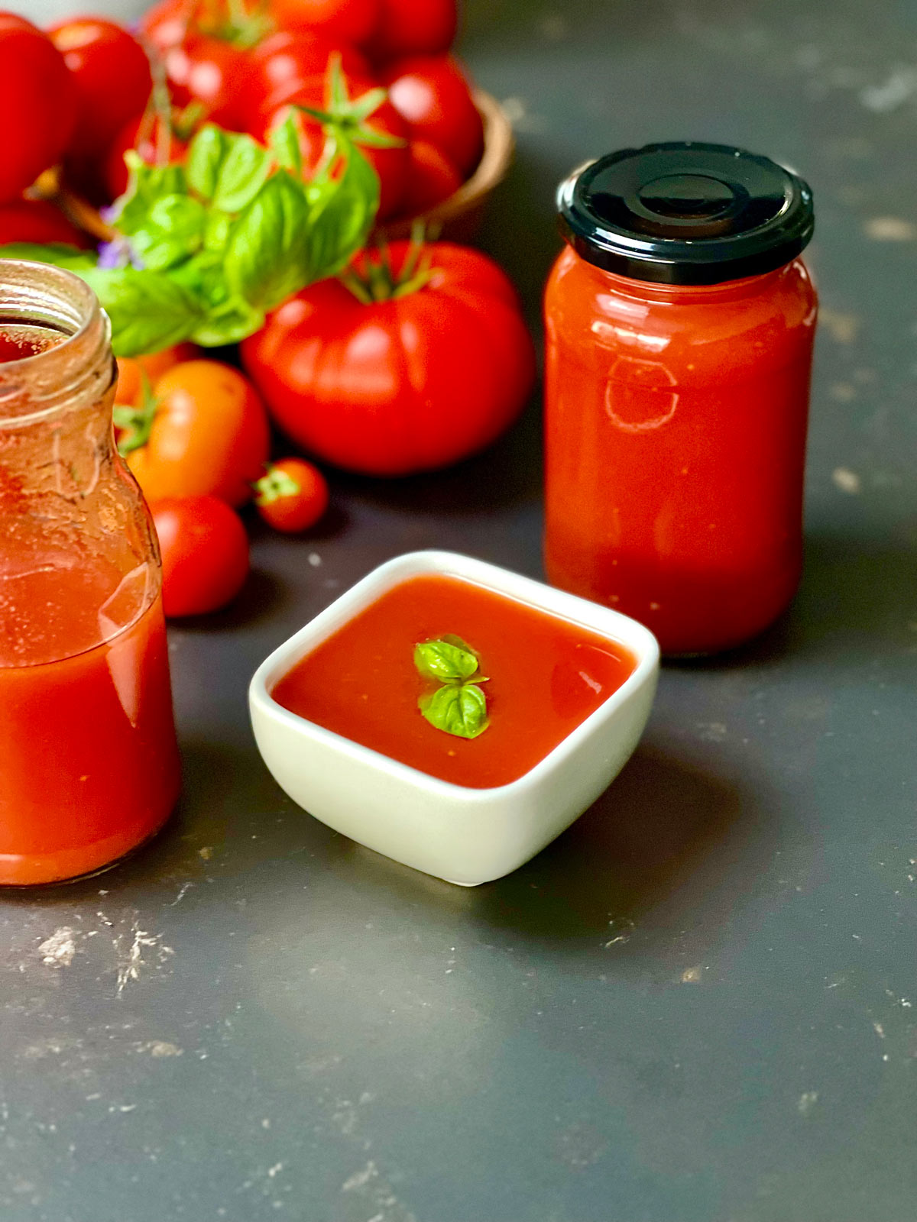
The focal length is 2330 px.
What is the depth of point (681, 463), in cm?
62.3
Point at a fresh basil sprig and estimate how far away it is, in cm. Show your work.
Location: (454, 687)
Endpoints: (438, 637), (468, 737)
Apparent size = sqrt((468 - 438)^2 + (737 - 637)^2) = 104 px
Actual size: about 2.6 cm
Distance from the camera = focal length * actual size / apparent size = 2330 * 2.6 / 104 = 58.2 cm
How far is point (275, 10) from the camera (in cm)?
82.8
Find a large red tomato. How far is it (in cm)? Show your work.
Location: (399, 364)
Endpoints: (262, 394), (531, 340)
Apparent size = sqrt((531 - 262)^2 + (394 - 340)^2) = 274 px
Actual size: about 8.3 cm
Distance from the camera = focal length * actual size / apparent size = 2330 * 8.3 / 274 = 70.6 cm
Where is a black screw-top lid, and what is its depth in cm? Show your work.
Location: (685, 214)
Endpoints: (560, 209), (812, 217)
Apparent size = sqrt((812 - 560)^2 + (217 - 209)^2) = 252 px
Actual size: about 6.5 cm
Distance from the camera = focal length * actual size / apparent size = 2330 * 6.5 / 252 = 60.1 cm
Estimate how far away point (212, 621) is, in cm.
67.7
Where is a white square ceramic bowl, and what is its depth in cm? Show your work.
Location: (429, 800)
Endpoints: (268, 764), (646, 720)
Apparent size = sqrt((646 - 268)^2 + (764 - 720)^2) = 381 px
Actual size: about 9.4 cm
Distance from the camera = focal length * actual size / apparent size = 2330 * 9.4 / 381 = 57.5 cm
